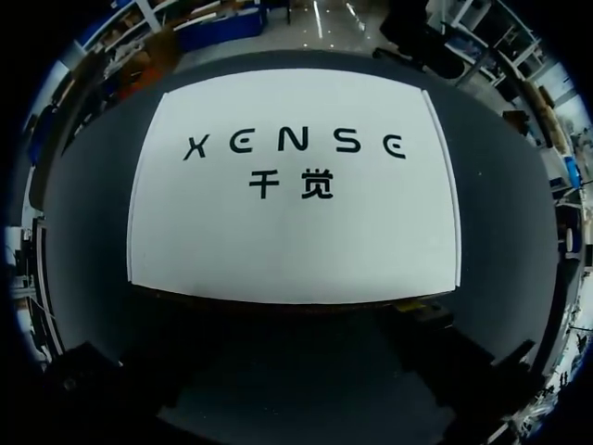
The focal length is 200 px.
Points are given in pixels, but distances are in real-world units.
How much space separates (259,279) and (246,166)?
66 millimetres

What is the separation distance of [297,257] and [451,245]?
0.110m

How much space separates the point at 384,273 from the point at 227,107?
6.12 inches

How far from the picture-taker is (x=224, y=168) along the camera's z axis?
109 millimetres

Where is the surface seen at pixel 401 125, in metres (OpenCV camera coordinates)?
(0.071, -0.076, 0.116)

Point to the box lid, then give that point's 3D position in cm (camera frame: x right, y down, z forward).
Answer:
[296,232], at (-0.4, 0.2, 10.6)

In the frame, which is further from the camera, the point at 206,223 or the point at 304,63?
the point at 304,63

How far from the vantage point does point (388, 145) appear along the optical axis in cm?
11.2

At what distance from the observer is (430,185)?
0.112 m

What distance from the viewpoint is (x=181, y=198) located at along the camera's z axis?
107 mm

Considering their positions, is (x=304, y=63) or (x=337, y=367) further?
(x=304, y=63)

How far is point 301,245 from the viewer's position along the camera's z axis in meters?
0.105

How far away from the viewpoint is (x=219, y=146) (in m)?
0.111

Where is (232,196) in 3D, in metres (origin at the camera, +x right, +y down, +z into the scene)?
(-0.042, -0.019, 0.107)

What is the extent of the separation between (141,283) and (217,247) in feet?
0.259

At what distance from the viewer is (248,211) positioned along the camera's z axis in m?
0.106

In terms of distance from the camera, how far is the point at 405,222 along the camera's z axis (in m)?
0.106
